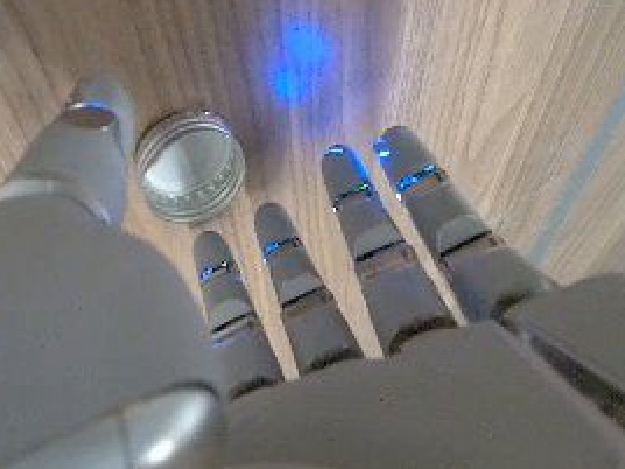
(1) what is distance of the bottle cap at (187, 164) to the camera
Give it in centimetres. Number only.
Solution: 16.9
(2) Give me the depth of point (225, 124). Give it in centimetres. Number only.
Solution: 18.0
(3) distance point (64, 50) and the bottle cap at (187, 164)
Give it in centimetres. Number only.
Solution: 5.1
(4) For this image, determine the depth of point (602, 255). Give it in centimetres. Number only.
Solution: 52.5
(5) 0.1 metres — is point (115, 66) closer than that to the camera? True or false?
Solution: False
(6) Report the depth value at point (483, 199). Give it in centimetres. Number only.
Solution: 32.2
